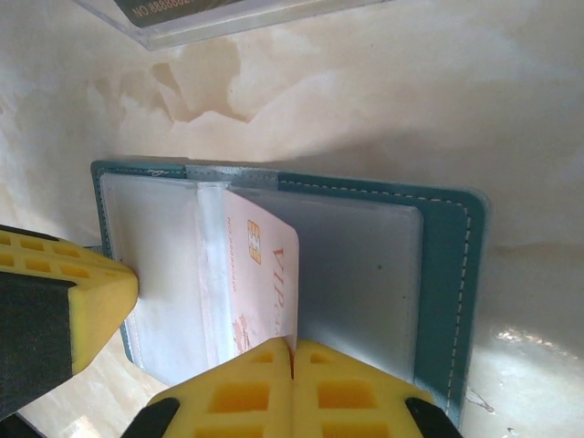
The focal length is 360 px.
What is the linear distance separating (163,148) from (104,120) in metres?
0.04

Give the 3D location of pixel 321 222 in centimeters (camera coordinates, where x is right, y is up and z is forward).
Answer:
(0.9, 0.0, 10.5)

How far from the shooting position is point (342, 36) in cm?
9.4

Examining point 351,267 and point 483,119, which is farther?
point 351,267

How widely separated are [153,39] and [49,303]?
96 millimetres

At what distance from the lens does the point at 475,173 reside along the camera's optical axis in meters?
0.09

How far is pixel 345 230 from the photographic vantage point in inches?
4.02

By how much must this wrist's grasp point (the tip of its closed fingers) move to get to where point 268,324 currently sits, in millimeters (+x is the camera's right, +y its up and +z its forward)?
(-7, 6, 12)

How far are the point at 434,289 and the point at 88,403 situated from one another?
246 mm

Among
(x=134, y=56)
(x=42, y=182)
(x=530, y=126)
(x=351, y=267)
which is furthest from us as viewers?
(x=42, y=182)

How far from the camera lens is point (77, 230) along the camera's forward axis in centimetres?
18.6

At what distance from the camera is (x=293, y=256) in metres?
0.09

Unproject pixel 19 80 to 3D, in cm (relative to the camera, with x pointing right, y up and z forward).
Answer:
(-13.5, 7.1, 17.6)

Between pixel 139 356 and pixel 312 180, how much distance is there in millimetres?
131

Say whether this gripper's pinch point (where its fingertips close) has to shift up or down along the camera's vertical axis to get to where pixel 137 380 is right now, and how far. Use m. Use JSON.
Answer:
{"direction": "down", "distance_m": 0.051}

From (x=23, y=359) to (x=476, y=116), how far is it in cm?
15.1

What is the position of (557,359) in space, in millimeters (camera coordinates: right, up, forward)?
(66, -34, 89)

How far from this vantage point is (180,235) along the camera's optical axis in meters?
0.14

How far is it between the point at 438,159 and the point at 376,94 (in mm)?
23

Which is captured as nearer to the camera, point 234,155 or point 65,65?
point 234,155

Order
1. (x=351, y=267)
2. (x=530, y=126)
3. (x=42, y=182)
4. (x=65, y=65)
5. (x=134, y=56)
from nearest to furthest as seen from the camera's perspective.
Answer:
1. (x=530, y=126)
2. (x=351, y=267)
3. (x=134, y=56)
4. (x=65, y=65)
5. (x=42, y=182)

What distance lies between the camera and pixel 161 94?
132mm

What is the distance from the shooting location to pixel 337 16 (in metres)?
0.09

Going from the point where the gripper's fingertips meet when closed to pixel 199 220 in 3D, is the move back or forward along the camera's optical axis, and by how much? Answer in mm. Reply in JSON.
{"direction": "forward", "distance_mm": 38}

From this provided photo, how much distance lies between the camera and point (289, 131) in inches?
4.31

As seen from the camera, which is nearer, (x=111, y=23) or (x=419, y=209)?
(x=419, y=209)

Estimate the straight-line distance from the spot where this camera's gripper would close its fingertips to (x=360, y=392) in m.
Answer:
0.03
